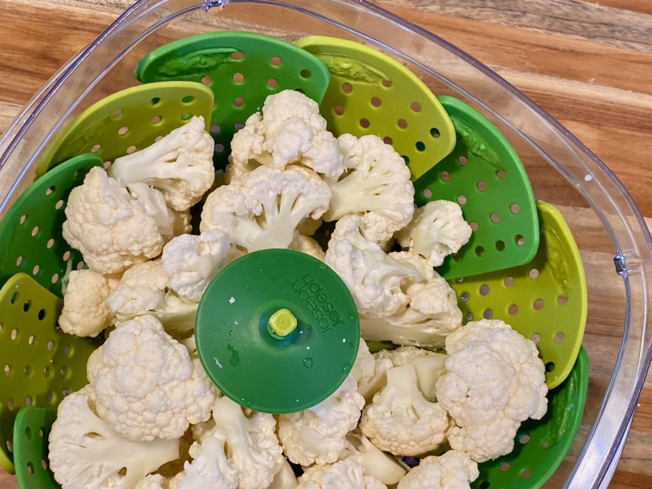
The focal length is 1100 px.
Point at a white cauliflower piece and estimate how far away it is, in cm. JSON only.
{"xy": [490, 387], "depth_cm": 41.8}
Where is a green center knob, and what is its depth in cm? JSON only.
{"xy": [277, 331], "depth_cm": 40.0}
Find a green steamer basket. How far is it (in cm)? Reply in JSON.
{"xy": [67, 357], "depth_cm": 46.1}
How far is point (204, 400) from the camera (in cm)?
42.0
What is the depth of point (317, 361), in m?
0.41
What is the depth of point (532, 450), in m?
0.44
